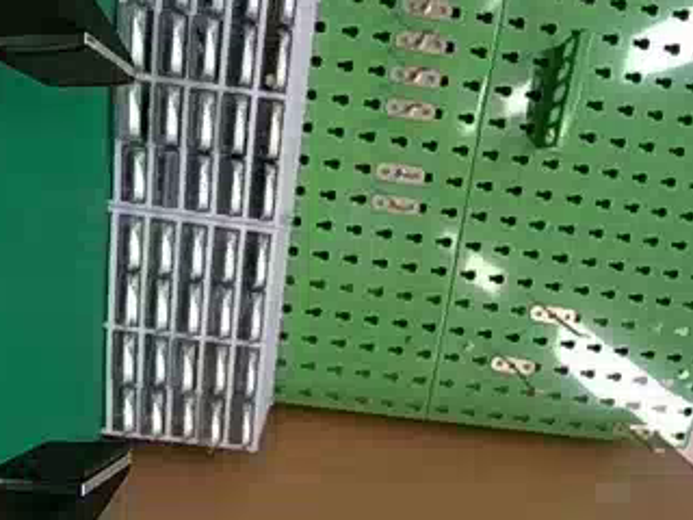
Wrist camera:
Q1. Say the depth of point (338, 248). I need it in m.
A1. 0.786m

Q2. What depth does the camera see point (226, 440) at (m)?
A2. 0.678m

Q3. What's the camera's distance to point (338, 380) (m)?
A3. 0.832m

Q4. Tell me how far into the scene point (516, 252) sits, measured from the camera. I need it in m.
A4. 0.778m

